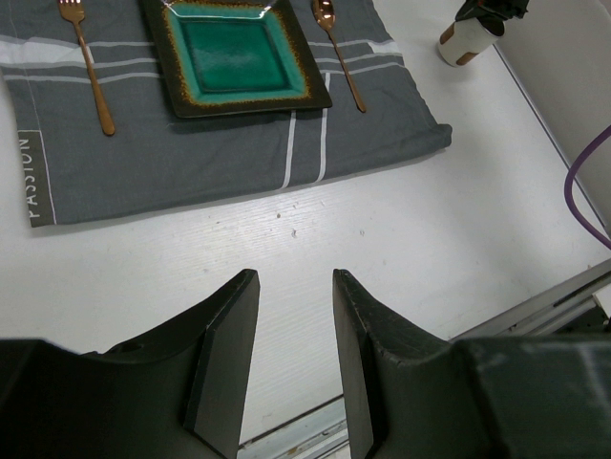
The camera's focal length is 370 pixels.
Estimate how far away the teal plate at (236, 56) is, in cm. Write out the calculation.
Real size ≈ 20.3 cm
Edges: (160, 59), (310, 49)
Size in pixels = sqrt((310 - 160)^2 + (59 - 49)^2) = 150 px
Distance = focal length * real size / size in pixels = 370 * 20.3 / 150 = 50.1 cm
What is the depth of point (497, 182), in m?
0.59
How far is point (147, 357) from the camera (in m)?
0.06
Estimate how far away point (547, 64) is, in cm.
71.4
